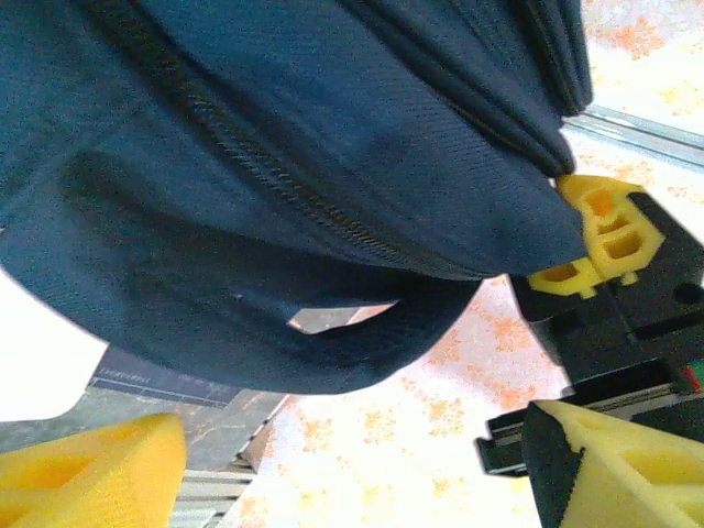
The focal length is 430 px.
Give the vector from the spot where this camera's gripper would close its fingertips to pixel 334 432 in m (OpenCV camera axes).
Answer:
(-0.018, 0.205, 0.522)

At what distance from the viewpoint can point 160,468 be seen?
82 millimetres

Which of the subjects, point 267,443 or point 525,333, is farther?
point 267,443

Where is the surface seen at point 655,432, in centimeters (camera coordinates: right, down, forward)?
(5.4, 2.9, 7.5)

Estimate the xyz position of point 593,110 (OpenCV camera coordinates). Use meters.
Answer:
(0.373, -0.233, 0.648)

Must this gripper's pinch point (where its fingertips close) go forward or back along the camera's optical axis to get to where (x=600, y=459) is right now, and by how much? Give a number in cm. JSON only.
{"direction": "back", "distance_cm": 2.7}

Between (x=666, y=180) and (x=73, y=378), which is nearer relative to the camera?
(x=73, y=378)

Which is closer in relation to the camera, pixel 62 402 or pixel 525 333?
pixel 62 402

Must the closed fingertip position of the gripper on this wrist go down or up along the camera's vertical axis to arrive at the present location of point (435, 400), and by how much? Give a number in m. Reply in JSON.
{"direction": "down", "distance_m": 0.148}

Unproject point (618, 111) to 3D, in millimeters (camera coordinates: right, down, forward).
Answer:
(397, -224, 625)

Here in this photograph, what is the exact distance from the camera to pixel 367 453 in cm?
58.4

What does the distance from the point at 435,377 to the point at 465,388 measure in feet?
0.143

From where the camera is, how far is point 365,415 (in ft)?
1.997

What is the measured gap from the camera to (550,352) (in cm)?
12.7

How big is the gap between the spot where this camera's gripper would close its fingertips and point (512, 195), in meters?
0.067

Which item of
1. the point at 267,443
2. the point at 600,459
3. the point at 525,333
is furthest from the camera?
the point at 267,443

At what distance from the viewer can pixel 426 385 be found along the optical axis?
0.594m

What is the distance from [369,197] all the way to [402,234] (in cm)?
1.2

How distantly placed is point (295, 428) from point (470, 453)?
0.833ft

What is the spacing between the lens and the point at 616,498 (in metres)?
0.063

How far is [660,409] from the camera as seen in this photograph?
0.349ft

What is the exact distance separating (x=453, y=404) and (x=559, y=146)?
485 mm

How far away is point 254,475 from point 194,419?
0.712 ft

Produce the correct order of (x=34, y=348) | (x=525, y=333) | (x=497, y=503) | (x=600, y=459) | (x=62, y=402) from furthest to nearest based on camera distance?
(x=525, y=333), (x=497, y=503), (x=62, y=402), (x=34, y=348), (x=600, y=459)

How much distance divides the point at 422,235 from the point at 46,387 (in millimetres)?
320

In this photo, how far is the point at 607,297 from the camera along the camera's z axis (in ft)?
0.403

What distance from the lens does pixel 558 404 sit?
0.088 m
